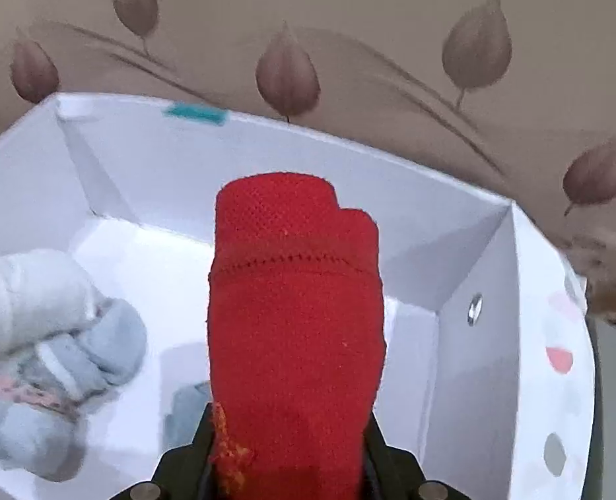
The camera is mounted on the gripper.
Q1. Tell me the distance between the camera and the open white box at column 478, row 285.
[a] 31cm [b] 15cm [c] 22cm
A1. c

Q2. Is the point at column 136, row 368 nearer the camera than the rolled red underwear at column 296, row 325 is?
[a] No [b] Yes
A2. a

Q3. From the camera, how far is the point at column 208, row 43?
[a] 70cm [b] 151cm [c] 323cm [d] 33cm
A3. d

